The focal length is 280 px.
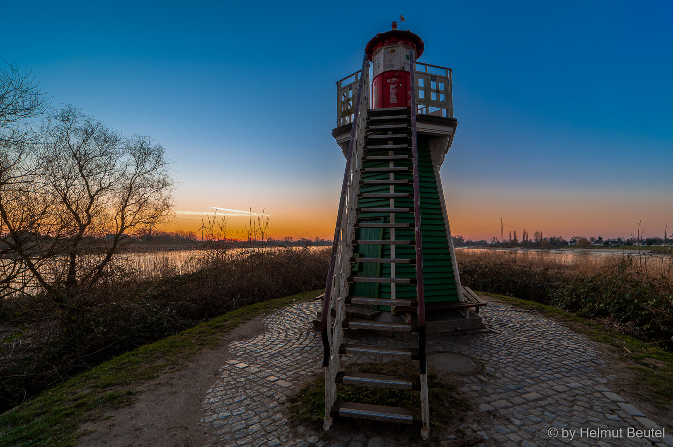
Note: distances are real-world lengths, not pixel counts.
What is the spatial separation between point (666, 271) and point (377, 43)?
9.43m

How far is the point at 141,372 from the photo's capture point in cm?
463

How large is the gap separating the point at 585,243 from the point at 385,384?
51.5 metres

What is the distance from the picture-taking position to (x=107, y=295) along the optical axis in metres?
6.68

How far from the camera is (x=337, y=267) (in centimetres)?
335

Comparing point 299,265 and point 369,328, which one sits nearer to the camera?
point 369,328

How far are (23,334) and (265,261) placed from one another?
7.12 m

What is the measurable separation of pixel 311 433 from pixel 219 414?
1237mm

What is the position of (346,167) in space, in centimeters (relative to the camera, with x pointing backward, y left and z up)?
(-385, -14, 78)

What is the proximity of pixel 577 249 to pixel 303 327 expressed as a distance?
4073cm

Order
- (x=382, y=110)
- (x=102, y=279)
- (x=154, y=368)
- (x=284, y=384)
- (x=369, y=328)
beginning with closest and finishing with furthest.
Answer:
1. (x=369, y=328)
2. (x=284, y=384)
3. (x=154, y=368)
4. (x=382, y=110)
5. (x=102, y=279)

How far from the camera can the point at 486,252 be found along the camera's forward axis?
2062 centimetres

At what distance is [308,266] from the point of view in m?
12.7

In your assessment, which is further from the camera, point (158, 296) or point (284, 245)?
point (284, 245)

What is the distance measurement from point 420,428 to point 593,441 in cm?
167

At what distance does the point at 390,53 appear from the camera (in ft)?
20.9

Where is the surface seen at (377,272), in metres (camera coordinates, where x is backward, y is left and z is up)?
(-5.95, -0.88, -1.06)

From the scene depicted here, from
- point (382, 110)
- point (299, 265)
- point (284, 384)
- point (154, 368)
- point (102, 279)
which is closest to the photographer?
point (284, 384)

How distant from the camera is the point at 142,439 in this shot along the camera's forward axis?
9.68 feet

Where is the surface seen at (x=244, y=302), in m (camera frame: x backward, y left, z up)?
(-9.54, 3.16, -2.73)

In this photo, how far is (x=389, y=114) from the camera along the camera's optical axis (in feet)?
19.5

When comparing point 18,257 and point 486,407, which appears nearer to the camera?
point 486,407

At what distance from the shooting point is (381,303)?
361cm
